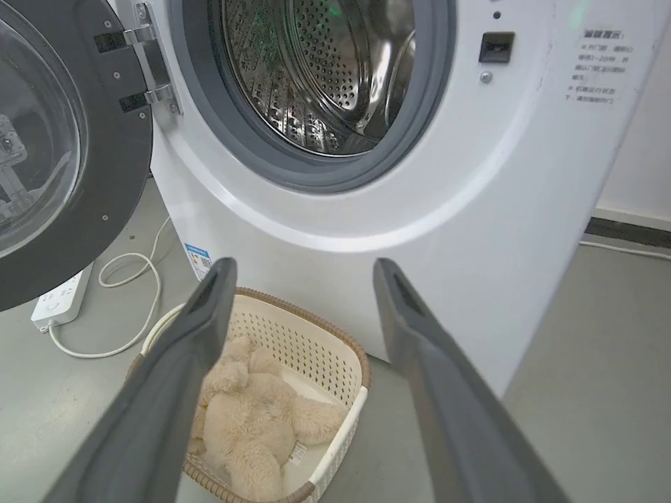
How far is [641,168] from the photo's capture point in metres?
0.723

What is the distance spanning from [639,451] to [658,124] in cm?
56.2

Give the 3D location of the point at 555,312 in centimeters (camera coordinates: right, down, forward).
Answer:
(40.5, 11.3, 68.1)

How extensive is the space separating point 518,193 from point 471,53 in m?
0.123

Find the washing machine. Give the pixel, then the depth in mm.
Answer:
(444, 230), 373 mm

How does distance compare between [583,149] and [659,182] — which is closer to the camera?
[583,149]

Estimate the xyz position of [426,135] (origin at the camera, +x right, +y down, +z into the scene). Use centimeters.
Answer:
(8.7, -11.3, 34.4)

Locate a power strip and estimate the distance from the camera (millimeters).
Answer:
(59, 304), 727 millimeters

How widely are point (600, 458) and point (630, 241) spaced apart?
52.6 cm

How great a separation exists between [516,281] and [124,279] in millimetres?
852

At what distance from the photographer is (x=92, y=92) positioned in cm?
38.9

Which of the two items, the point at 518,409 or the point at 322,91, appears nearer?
the point at 518,409

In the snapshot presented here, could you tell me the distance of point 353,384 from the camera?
49.7cm

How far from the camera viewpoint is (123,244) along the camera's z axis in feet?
3.103

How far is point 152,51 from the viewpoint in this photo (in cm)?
42.4

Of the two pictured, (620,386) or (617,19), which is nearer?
(617,19)

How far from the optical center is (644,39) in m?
0.223

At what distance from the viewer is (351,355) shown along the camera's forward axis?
0.467 meters

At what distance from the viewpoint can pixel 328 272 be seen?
50.6cm
